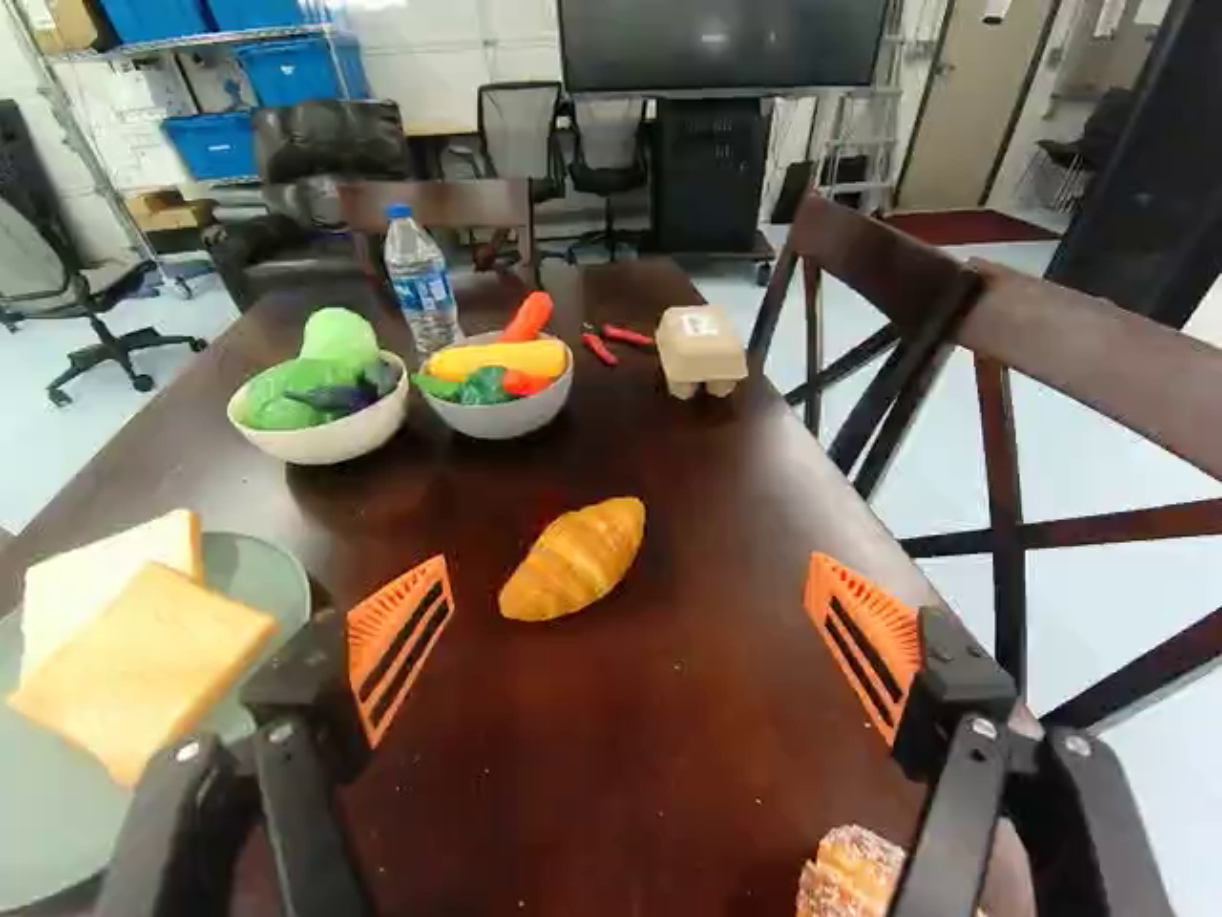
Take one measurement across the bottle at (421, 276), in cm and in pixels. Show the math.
Real size ≈ 5.8 cm
Endpoints: (394, 286), (445, 269)
Size in pixels = √((445 - 394)² + (286 - 269)²) = 54 px
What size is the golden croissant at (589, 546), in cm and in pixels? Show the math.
Real size ≈ 12.2 cm
Endpoints: (527, 619), (631, 498)
Size in pixels = √((631 - 527)² + (619 - 498)²) = 160 px
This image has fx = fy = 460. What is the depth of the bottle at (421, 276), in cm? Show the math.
Distance = focal length × real size / size in pixels = 460 × 5.8 / 54 = 49.4 cm
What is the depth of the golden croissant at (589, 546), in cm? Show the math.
Distance = focal length × real size / size in pixels = 460 × 12.2 / 160 = 35.1 cm
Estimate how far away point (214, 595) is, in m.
0.299
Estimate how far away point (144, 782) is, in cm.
9.5
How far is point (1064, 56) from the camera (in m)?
3.363
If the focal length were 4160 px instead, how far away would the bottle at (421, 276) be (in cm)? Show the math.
Distance = focal length × real size / size in pixels = 4160 × 5.8 / 54 = 446.8 cm
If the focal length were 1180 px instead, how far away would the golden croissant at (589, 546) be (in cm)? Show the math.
Distance = focal length × real size / size in pixels = 1180 × 12.2 / 160 = 90.0 cm
